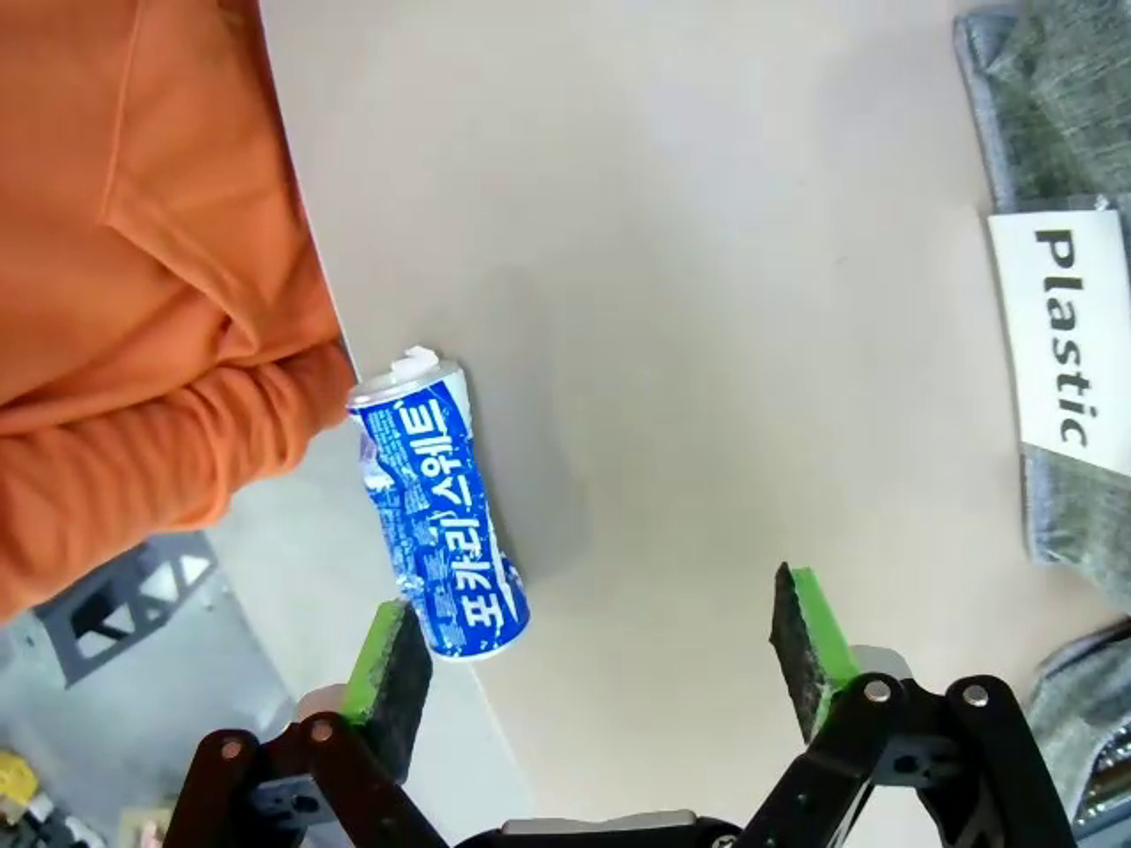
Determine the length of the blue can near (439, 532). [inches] Around 5 inches, longest side.
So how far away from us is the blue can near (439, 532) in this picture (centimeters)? Close to 26 centimeters.
